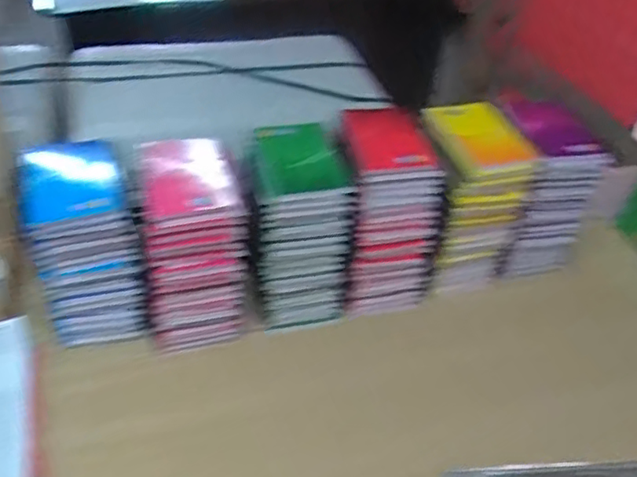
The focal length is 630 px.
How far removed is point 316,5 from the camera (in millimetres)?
2277

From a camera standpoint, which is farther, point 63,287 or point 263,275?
point 263,275

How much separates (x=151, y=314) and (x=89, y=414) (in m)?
0.178

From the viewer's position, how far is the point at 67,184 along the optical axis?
24.96 inches

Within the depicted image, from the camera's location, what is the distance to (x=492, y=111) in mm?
796

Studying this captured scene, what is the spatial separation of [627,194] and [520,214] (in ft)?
0.896

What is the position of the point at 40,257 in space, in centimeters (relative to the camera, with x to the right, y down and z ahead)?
(-28.0, 1.9, 62.9)

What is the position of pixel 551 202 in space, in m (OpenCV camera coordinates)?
(0.294, -0.046, 0.798)

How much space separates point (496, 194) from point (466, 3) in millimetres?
1834

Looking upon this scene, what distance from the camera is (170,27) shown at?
2.204 m

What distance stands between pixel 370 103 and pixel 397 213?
33.5 cm

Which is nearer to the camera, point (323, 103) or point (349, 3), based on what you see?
point (323, 103)

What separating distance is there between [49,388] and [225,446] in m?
0.230

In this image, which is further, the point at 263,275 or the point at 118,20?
the point at 118,20

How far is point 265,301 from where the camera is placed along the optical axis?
77.0 centimetres

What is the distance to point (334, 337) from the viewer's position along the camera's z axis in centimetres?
84.3

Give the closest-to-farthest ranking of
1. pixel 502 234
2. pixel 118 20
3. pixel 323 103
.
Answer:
pixel 502 234 < pixel 323 103 < pixel 118 20

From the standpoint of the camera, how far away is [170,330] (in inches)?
28.67

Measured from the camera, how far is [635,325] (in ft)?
2.712

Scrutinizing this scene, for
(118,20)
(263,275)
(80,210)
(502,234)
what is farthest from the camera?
(118,20)

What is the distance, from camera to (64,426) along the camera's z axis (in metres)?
0.757

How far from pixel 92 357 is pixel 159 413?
4.42 inches

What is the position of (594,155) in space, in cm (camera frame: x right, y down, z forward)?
(33.7, -10.1, 77.4)
